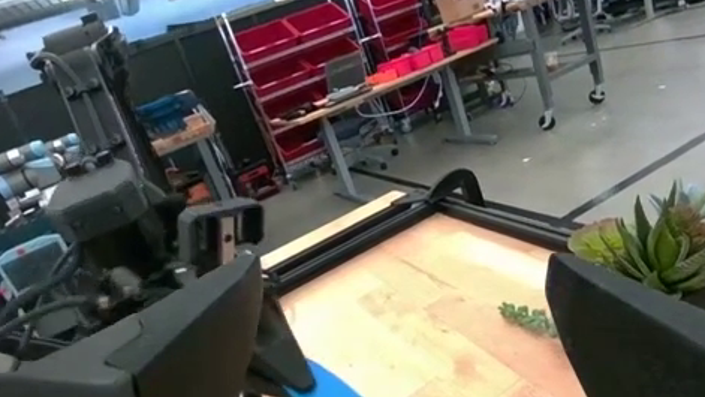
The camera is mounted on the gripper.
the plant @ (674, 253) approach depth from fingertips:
18.9 centimeters.
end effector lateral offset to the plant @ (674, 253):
20.2 centimeters right.
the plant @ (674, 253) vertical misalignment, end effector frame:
9.7 centimeters down.
